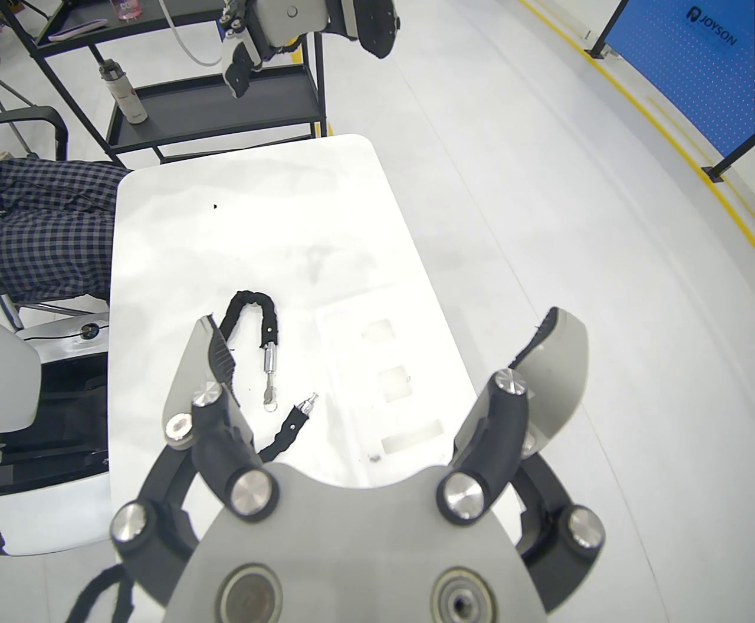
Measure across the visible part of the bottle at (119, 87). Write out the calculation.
Actual size ≈ 20.4 cm
Edge pixels: (104, 59), (140, 123)
Apparent size = √((140 − 104)² + (123 − 59)²) = 73 px
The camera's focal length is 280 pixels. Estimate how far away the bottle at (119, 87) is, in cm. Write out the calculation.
Depth = focal length × actual size ÷ apparent size = 280 × 20.4 ÷ 73 = 78.2 cm
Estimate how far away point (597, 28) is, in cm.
215.7
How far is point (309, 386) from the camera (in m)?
0.475
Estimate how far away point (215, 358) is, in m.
0.101
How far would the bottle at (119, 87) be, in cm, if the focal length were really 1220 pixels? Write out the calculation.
Depth = focal length × actual size ÷ apparent size = 1220 × 20.4 ÷ 73 = 340.9 cm
